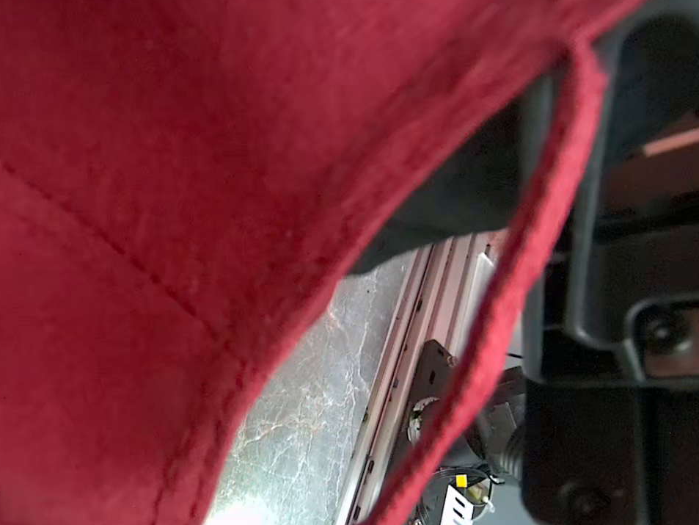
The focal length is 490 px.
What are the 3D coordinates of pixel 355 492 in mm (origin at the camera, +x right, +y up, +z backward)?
(4, -192, -425)

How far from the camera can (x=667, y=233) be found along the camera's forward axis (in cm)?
9.0

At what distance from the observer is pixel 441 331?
0.592 meters

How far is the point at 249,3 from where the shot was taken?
0.216 feet

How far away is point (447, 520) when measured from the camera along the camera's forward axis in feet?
1.581

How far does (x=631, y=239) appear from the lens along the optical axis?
3.65 inches

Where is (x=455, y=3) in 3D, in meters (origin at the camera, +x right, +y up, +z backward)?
(0.012, 0.028, -0.063)

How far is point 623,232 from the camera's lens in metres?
0.095

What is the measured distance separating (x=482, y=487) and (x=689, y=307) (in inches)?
19.50

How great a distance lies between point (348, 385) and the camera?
1.533 ft

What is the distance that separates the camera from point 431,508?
469 millimetres

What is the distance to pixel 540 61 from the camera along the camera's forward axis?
0.196 ft

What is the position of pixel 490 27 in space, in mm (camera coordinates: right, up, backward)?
(15, 25, -62)
